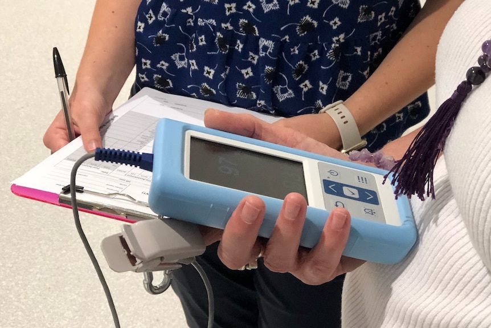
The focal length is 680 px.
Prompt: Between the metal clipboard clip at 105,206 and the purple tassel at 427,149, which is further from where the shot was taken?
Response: the metal clipboard clip

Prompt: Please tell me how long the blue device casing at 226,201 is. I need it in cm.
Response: around 17.9 cm

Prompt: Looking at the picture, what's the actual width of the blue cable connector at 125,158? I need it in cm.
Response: around 0.9 cm

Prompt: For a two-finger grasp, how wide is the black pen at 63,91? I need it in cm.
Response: around 0.8 cm

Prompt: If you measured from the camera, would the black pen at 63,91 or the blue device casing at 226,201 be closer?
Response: the blue device casing

